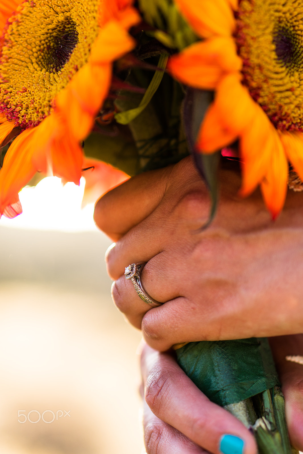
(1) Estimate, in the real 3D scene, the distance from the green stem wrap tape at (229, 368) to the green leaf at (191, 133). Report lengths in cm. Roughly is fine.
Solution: 12
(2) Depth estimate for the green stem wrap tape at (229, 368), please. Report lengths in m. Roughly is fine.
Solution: 0.27
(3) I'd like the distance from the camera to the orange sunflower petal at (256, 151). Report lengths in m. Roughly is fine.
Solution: 0.21
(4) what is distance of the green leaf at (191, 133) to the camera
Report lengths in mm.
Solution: 206
